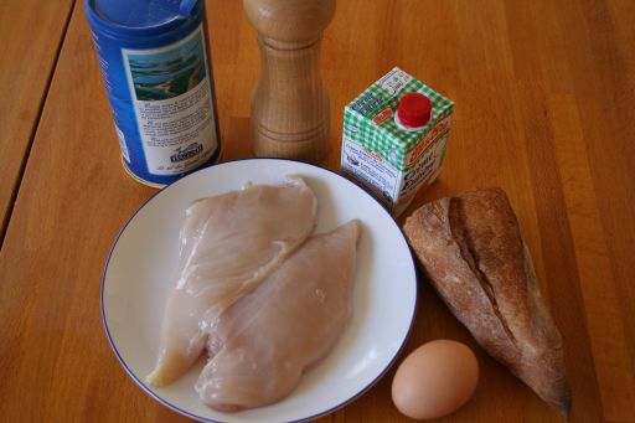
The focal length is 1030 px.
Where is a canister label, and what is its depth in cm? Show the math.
Pixel: (173, 104)
Edges: (168, 46), (177, 174)
Size in pixels = √((177 - 168)² + (174 - 46)²) = 128 px
Real size ≈ 8.9 cm
Distance from the camera = focal length · real size / size in pixels = 1030 · 8.9 / 128 = 71.6 cm
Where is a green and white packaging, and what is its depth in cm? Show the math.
Pixel: (393, 143)
Edges: (390, 211), (398, 68)
Size in pixels = √((398 - 390)² + (211 - 68)²) = 143 px
Real size ≈ 10.1 cm
Distance from the camera = focal length · real size / size in pixels = 1030 · 10.1 / 143 = 72.7 cm
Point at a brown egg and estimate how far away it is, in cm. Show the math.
Pixel: (435, 380)
Edges: (395, 405), (474, 355)
Size in pixels = √((474 - 395)² + (405 - 355)²) = 93 px
Real size ≈ 5.9 cm
Distance from the camera = focal length · real size / size in pixels = 1030 · 5.9 / 93 = 65.3 cm
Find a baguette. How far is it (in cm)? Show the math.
Pixel: (492, 285)
Edges: (440, 201), (567, 414)
Size in pixels = √((567 - 440)² + (414 - 201)²) = 248 px
Real size ≈ 16.6 cm
Distance from the camera = focal length · real size / size in pixels = 1030 · 16.6 / 248 = 68.9 cm
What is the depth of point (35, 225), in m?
0.759
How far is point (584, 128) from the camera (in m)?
0.833
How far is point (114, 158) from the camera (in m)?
0.803
